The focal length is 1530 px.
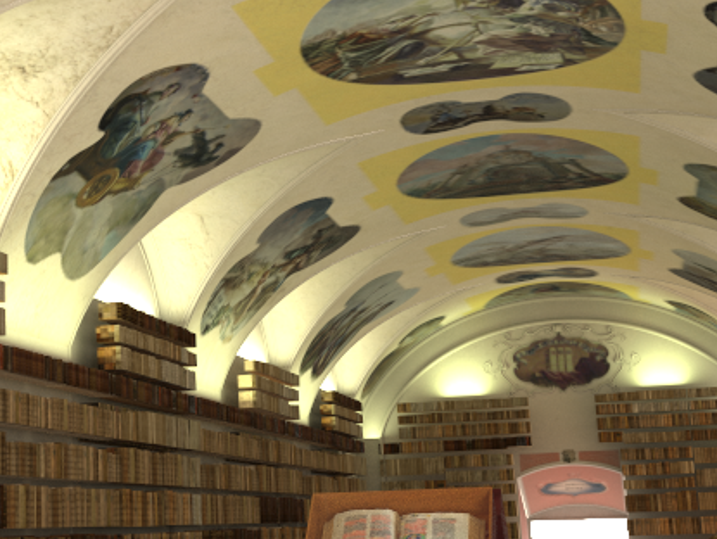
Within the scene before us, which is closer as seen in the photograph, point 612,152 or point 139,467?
point 139,467

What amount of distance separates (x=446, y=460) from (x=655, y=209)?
1392cm

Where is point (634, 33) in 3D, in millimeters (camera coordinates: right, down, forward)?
(3200, -2755, 18157)

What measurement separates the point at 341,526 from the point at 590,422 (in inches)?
1218

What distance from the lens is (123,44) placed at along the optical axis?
15856 mm

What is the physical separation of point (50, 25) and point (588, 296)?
27611 millimetres

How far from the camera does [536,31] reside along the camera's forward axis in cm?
1858

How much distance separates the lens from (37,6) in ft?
49.0

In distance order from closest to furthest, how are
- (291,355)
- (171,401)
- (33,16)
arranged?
(33,16) → (171,401) → (291,355)

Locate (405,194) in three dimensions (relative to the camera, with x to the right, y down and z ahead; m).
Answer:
(0.79, -1.30, 26.68)

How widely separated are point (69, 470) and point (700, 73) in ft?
29.7

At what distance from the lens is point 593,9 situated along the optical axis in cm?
1751

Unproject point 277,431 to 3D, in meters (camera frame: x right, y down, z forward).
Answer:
(-1.58, 3.11, 29.78)

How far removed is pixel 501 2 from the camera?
1752 cm

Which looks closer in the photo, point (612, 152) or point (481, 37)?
point (481, 37)

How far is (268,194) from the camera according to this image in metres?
23.5

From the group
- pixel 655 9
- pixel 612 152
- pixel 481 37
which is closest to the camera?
pixel 655 9

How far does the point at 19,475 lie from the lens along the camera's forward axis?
1689cm

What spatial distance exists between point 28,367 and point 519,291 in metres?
24.1

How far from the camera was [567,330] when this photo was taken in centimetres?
4127

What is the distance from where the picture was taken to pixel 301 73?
18972 mm

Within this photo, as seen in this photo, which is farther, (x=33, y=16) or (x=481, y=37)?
(x=481, y=37)

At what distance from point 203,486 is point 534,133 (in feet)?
24.7
